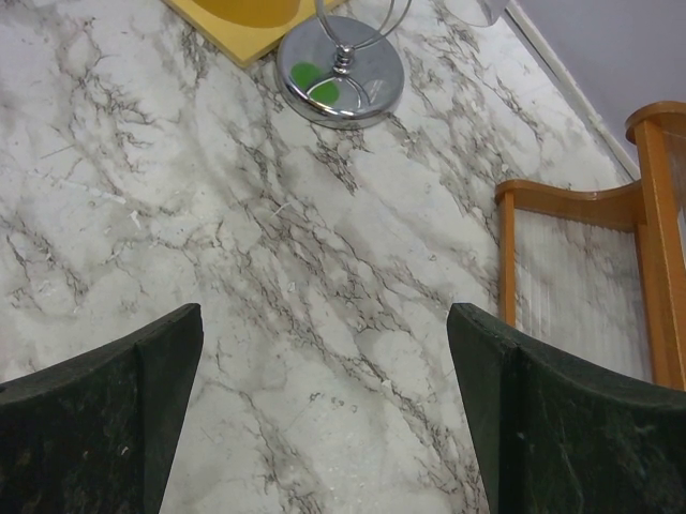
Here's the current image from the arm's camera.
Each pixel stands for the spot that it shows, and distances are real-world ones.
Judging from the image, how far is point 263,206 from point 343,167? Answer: 9.5 cm
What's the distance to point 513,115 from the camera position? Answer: 51.5 cm
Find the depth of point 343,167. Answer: 44.5 cm
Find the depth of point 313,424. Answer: 35.6 cm
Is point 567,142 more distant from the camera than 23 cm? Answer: yes
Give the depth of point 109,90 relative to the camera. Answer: 42.4 cm
